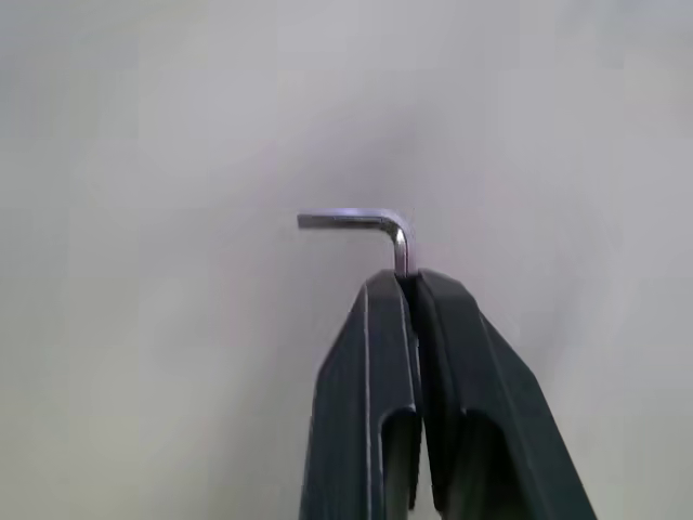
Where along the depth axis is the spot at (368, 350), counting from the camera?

Roughly 6.7 centimeters.

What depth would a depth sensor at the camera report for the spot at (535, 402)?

Somewhere near 6.1 centimeters.

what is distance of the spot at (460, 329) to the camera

Approximately 7.0 centimeters.

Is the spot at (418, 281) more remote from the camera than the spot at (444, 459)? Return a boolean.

True

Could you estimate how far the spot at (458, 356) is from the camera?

It's about 6.5 centimeters away.

